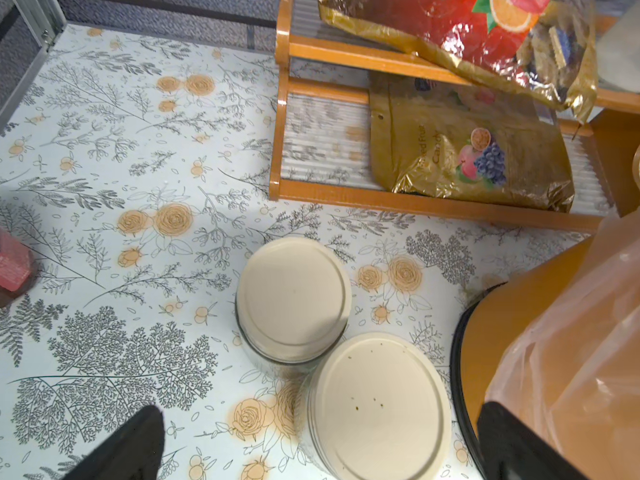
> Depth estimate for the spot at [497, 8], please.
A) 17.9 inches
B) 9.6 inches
B
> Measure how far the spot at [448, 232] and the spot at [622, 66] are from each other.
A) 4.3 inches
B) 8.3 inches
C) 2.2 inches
B
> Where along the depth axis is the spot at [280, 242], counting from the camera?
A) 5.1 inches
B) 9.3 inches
B
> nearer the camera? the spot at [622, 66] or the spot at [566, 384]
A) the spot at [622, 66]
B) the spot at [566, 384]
B
